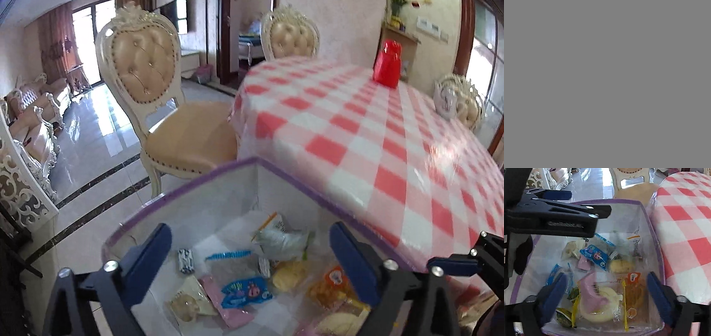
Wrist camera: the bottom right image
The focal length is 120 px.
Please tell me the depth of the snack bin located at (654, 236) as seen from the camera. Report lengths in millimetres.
222 millimetres

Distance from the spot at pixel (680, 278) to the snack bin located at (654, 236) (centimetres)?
10 centimetres

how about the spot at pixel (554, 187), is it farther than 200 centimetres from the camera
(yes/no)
no

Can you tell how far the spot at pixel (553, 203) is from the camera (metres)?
0.11 metres

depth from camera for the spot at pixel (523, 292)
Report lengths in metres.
0.19 metres

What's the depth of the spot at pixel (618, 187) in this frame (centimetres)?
91 centimetres

